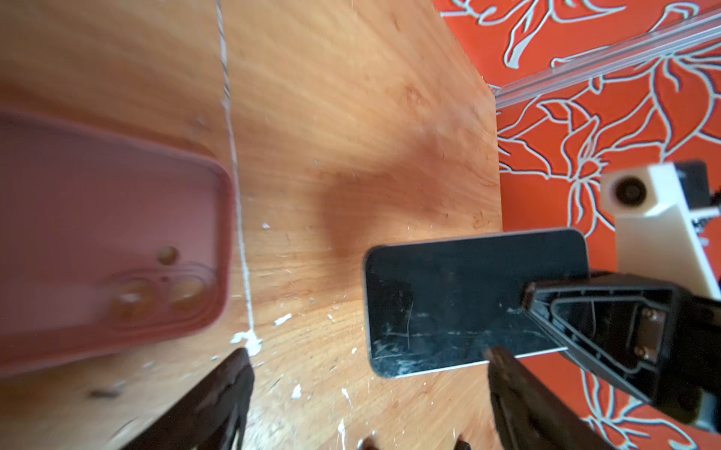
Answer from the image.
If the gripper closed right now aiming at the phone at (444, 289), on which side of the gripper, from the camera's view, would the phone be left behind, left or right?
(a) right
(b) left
(a) right
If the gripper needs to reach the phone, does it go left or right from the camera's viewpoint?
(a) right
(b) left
(a) right
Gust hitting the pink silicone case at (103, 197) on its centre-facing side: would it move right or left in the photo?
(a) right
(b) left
(b) left
